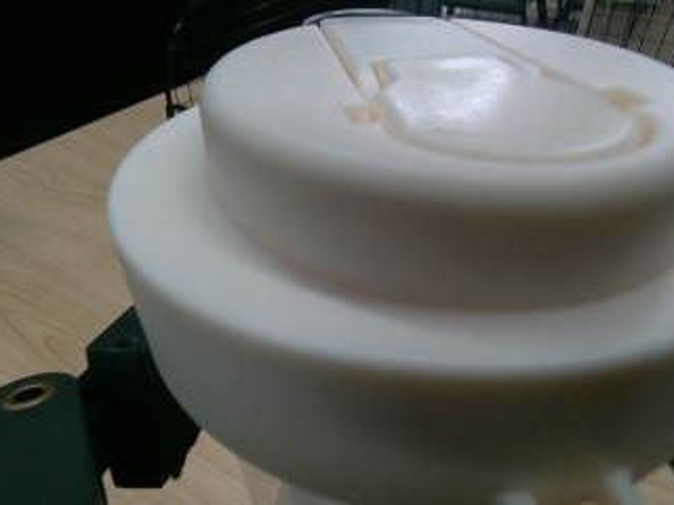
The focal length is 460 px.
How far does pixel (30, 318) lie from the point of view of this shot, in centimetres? 31.0 centimetres
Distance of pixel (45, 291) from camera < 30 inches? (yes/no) yes
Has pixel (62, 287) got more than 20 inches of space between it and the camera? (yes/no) no
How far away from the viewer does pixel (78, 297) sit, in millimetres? 324 millimetres
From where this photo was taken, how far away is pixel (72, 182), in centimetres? 44.5 centimetres
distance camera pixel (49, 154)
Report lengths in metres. 0.489 metres
